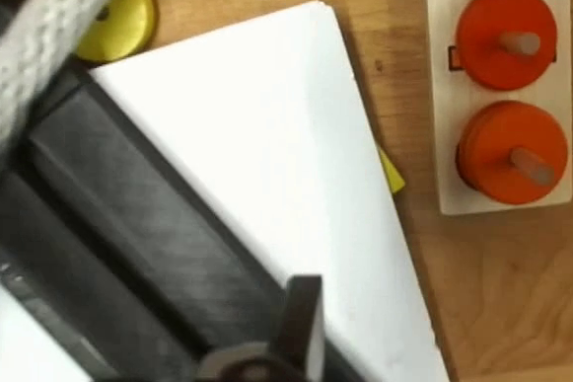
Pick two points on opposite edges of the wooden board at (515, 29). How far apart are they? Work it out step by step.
True size ~ 5.4 cm
Edges: (428, 31), (571, 29)
Size in pixels = sqrt((571 - 428)**2 + (31 - 29)**2) = 143 px
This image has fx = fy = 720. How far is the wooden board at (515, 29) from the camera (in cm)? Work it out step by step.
Distance from the camera = focal length * true size / size in pixels = 720 * 5.4 / 143 = 27.2 cm
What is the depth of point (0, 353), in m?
0.281
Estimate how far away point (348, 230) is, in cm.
27.1
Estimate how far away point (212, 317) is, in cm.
26.0
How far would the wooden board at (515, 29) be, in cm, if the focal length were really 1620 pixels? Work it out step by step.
Distance from the camera = focal length * true size / size in pixels = 1620 * 5.4 / 143 = 61.2 cm
